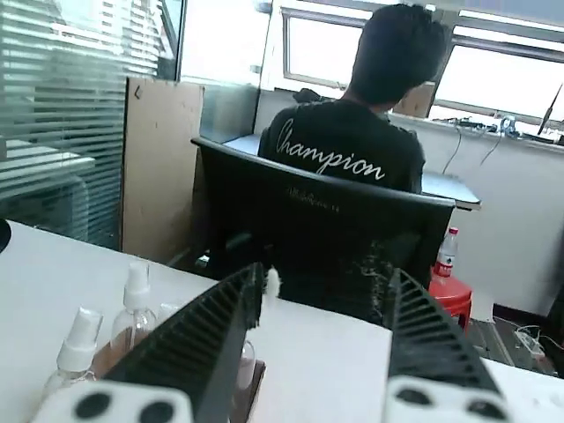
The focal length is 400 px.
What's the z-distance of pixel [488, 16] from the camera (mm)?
1928
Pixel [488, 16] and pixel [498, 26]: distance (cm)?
8.4
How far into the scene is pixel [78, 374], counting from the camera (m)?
0.287
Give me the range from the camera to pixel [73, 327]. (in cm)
27.7
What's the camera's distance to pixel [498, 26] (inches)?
77.4
